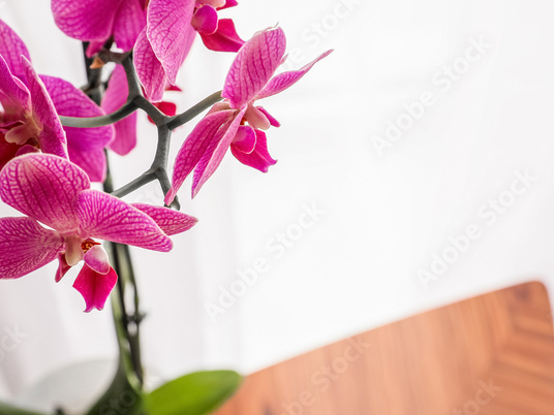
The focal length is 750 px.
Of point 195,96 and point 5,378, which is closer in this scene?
point 195,96

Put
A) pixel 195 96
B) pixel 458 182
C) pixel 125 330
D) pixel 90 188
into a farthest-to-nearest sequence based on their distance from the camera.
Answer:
pixel 458 182 > pixel 195 96 > pixel 125 330 > pixel 90 188

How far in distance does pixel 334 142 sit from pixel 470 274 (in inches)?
10.7

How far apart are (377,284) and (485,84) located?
36 centimetres

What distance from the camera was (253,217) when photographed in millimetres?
954

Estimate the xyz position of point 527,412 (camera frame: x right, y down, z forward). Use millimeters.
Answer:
(263, 216, 755)

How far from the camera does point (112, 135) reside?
1.46 feet

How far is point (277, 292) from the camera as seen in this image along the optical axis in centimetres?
106

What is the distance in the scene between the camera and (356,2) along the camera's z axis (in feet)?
2.52

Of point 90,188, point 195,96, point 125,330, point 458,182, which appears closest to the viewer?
point 90,188

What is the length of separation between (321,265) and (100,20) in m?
0.65

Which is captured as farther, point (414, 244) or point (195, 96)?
point (414, 244)

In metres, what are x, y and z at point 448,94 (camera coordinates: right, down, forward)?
(0.19, -0.13, 0.84)

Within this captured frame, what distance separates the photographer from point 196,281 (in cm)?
88

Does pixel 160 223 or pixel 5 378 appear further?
pixel 5 378

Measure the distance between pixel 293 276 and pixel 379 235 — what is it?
14 centimetres

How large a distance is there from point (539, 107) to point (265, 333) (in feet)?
1.71

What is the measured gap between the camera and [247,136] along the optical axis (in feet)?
1.33

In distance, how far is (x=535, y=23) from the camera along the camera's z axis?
2.45 feet

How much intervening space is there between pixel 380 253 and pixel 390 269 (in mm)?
31

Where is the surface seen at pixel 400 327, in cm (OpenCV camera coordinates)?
(14, 14, 86)

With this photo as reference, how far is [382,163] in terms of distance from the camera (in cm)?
93

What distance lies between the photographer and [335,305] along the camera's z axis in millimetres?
1085
